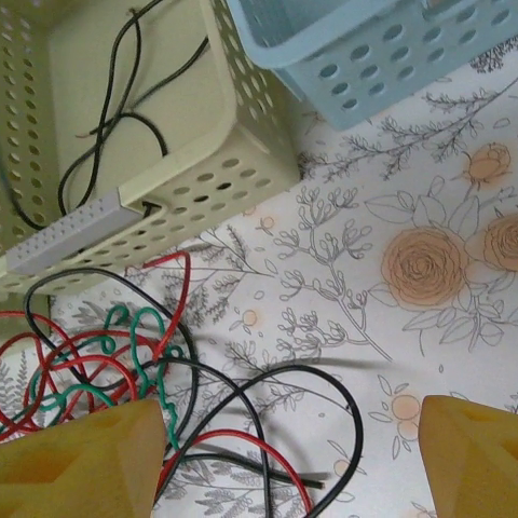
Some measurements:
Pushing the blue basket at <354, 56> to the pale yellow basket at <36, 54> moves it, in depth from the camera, farther
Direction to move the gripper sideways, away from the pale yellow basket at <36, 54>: right.
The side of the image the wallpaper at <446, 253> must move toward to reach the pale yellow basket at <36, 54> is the left.
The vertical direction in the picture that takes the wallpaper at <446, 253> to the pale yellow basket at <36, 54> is up.
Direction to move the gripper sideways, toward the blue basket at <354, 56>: right.
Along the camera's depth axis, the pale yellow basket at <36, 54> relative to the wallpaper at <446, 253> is farther.
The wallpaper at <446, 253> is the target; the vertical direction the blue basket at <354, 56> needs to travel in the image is down.
